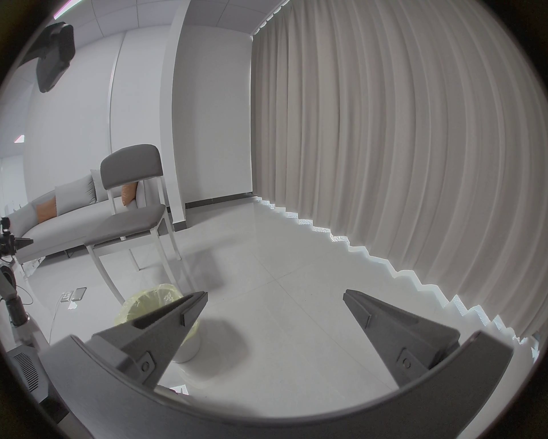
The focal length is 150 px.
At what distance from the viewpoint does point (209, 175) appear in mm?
2023

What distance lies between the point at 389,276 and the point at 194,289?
3.938ft

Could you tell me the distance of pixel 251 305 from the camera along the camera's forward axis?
2.147 feet

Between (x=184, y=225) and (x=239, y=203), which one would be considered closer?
(x=184, y=225)

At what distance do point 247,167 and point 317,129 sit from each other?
139.1cm

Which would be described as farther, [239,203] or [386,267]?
[239,203]

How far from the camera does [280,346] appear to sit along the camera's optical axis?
0.47 m

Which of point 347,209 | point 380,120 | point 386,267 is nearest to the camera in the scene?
point 380,120

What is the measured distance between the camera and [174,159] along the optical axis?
1150mm

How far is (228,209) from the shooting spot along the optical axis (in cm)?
195.8

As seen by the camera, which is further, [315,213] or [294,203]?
[294,203]

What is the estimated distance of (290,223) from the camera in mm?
1537

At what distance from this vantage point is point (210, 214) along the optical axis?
1.79 meters

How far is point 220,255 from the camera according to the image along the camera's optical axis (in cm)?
103.0

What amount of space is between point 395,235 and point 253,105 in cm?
241.6

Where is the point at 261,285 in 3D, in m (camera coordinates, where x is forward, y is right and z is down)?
(0.782, -0.071, 0.365)

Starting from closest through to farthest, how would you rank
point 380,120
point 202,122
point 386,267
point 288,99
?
point 380,120 → point 386,267 → point 288,99 → point 202,122

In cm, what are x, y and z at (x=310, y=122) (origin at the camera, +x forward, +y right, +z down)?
(119.0, 33.4, -89.1)

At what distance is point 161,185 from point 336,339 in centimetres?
120.3

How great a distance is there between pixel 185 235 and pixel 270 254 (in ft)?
2.84

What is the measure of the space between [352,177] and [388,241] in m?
0.53

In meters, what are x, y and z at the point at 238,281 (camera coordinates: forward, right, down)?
(0.802, -0.205, 0.356)

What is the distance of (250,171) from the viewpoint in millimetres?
2353
